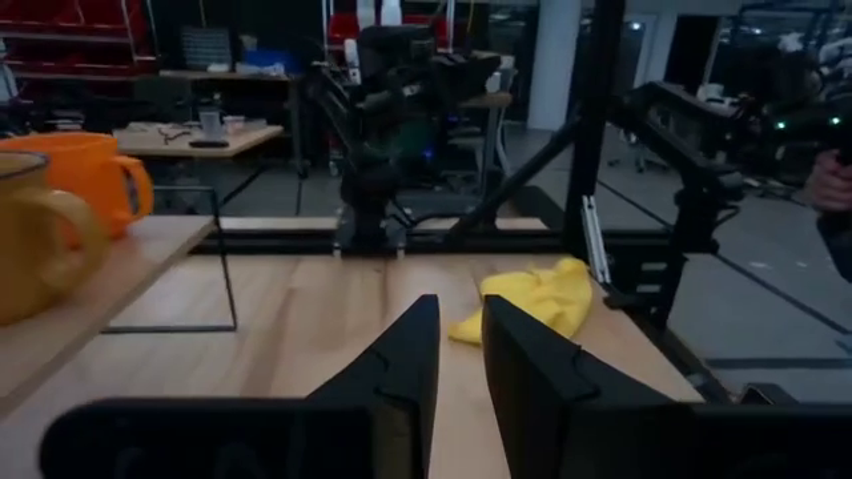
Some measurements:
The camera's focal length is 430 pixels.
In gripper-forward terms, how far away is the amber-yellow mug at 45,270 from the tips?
Around 16.8 cm
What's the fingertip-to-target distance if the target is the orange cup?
Around 42.7 cm
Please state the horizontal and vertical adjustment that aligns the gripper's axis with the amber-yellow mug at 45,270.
Left 27.0 cm, down 6.0 cm
